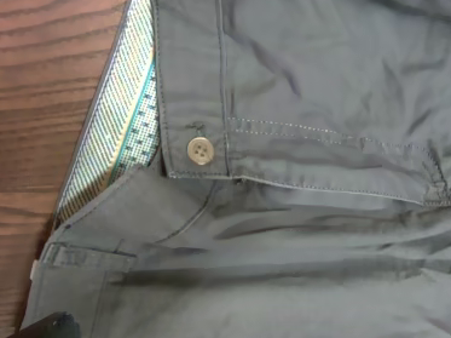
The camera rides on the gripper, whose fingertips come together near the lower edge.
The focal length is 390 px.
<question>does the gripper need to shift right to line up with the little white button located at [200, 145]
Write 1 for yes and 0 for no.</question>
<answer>0</answer>
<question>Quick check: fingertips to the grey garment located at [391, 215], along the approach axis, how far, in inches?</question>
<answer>It's 6.8 inches.</answer>
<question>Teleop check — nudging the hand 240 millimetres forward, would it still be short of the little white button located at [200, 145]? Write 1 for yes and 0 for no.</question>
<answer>0</answer>
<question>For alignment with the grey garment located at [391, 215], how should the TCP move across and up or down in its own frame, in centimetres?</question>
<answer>Move the gripper 8.7 centimetres to the right and 6.2 centimetres down.</answer>
